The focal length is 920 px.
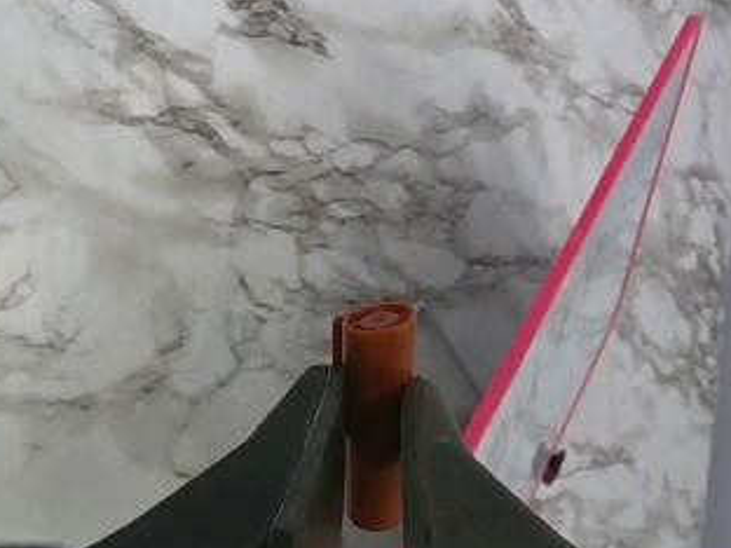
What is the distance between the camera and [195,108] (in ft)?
1.427

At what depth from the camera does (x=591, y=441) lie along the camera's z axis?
695 millimetres

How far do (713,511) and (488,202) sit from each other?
463 millimetres

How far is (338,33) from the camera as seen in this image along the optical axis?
1.650 feet

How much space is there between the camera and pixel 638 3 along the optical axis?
0.757m

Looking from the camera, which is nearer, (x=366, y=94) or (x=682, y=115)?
(x=366, y=94)

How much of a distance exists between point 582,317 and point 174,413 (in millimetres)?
203

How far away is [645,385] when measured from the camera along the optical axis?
2.495 ft

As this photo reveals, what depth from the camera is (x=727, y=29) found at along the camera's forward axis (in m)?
0.896

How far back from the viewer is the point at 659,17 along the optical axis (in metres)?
0.786

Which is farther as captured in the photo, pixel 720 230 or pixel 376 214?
pixel 720 230

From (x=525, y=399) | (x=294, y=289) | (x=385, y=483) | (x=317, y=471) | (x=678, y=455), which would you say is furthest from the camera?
(x=678, y=455)

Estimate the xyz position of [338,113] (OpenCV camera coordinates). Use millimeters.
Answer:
(-14, -87, 502)

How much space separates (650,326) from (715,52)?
29.9 cm

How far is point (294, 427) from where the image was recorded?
0.115 meters

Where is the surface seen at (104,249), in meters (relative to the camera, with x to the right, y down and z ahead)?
(-0.112, -0.010, 0.399)

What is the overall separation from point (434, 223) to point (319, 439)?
1.486ft

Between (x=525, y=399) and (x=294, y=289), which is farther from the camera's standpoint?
(x=294, y=289)

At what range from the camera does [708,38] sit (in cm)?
86.2

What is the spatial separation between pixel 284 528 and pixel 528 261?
0.564 meters

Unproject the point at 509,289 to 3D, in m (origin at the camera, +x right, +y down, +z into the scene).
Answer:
(0.098, 0.010, 0.618)

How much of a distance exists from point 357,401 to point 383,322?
0.014 meters

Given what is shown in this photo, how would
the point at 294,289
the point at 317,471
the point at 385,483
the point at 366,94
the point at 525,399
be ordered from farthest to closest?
the point at 366,94 → the point at 294,289 → the point at 525,399 → the point at 385,483 → the point at 317,471
